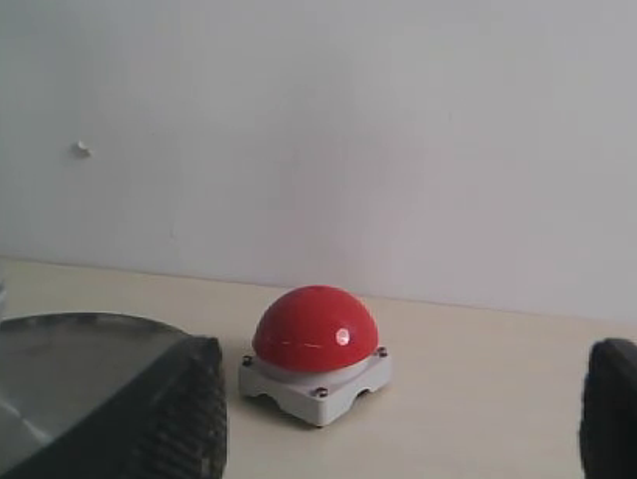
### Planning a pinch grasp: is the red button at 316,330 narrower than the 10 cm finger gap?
Yes.

